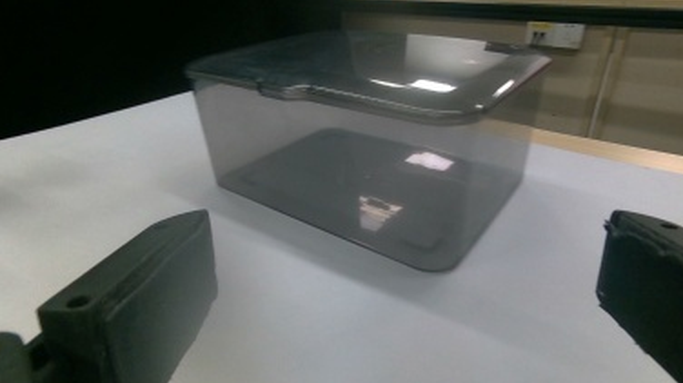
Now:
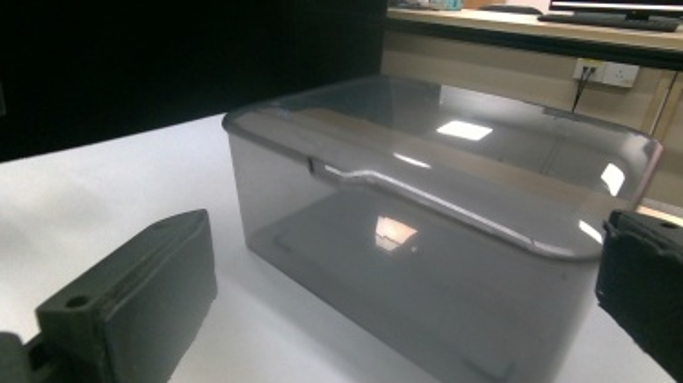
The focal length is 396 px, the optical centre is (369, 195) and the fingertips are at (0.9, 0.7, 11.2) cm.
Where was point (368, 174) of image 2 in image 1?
[305, 87]
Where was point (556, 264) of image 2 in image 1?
[447, 123]
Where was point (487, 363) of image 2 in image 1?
[420, 239]
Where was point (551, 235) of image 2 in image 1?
[447, 105]
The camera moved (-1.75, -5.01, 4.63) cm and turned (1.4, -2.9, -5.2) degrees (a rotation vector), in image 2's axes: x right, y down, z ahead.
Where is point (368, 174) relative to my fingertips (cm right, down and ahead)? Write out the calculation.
In image 1: (305, 87)
Lens distortion: small
Corrected for the turn = (305, 87) rotated by (-1.4, 2.9, 5.2) degrees = (335, 94)
Parallax in y = 94 - 174 = -80 px
Pixels from centre = 94 - 195 = -101 px
Depth = (focal length · move down - pixels from centre · move ahead) / parallax = (396 · (-5.01) - (-101) · 4.63) / (-80) = (-1983.96 - (-467.63)) / (-80) = -1516.33 / (-80) = 19.0 cm
Right of the camera = (x - centre x) · depth / focal length = (368 - 369) · 19.0 / 396 = 0.0 cm
Down from the camera = (y - centre y) · depth / focal length = (174 - 195) · 19.0 / 396 = -1.0 cm
Offset = (right, down, depth) - fingertips = (0.0, -1.0, 19.0) - (0.9, 0.7, 11.2) = (-0.9, -1.7, 7.8) cm
Between the fingers? no
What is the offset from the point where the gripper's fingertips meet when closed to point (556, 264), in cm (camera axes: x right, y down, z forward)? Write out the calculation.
In image 1: (447, 123)
Lens distortion: small
Corrected for the turn = (447, 123) rotated by (-1.4, 2.9, 5.2) degrees = (474, 140)
Parallax in y = 140 - 264 = -124 px
Pixels from centre = 140 - 195 = -55 px
Depth = (focal length · move down - pixels from centre · move ahead) / parallax = (396 · (-5.01) - (-55) · 4.63) / (-124) = (-1983.96 - (-254.65)) / (-124) = -1729.31 / (-124) = 13.9 cm
Right of the camera = (x - centre x) · depth / focal length = (556 - 369) · 13.9 / 396 = 6.6 cm
Down from the camera = (y - centre y) · depth / focal length = (264 - 195) · 13.9 / 396 = 2.4 cm
Offset = (right, down, depth) - fingertips = (6.6, 2.4, 13.9) - (0.9, 0.7, 11.2) = (5.7, 1.7, 2.7) cm
Between the fingers? no
